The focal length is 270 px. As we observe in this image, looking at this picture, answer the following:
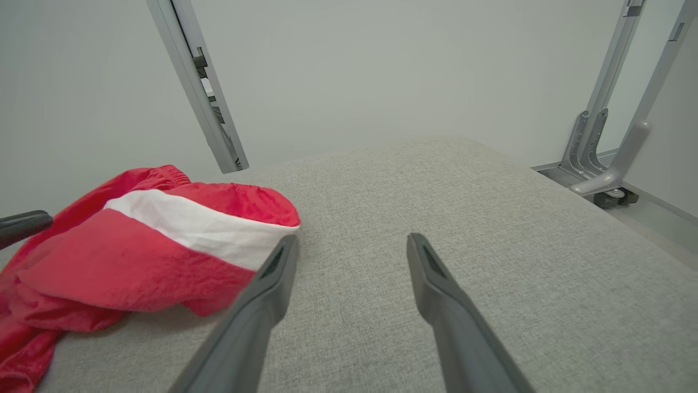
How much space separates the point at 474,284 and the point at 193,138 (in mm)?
640

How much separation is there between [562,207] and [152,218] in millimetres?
324

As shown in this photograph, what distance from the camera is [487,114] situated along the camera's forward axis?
71.6cm

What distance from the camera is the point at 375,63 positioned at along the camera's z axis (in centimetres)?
59.9

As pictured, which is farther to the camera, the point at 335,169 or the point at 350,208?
the point at 335,169

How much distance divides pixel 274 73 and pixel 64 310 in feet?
1.807

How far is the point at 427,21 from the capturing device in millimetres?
568

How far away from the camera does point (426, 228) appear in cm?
23.3

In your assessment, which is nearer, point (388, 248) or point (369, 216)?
point (388, 248)

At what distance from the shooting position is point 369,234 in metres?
0.230

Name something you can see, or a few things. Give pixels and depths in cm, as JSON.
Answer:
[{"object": "pale wall", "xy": [381, 65], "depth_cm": 60.4}]

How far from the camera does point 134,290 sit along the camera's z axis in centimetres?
14.1

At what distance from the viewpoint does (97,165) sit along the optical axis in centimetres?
57.5

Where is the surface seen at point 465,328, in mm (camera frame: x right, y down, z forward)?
(29, 28, 68)

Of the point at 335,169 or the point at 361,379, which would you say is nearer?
the point at 361,379

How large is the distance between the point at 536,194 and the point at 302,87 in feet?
1.691

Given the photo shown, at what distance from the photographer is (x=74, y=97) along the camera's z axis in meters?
0.502

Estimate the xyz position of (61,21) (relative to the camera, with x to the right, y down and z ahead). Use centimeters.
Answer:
(-50.8, -34.5, 43.8)
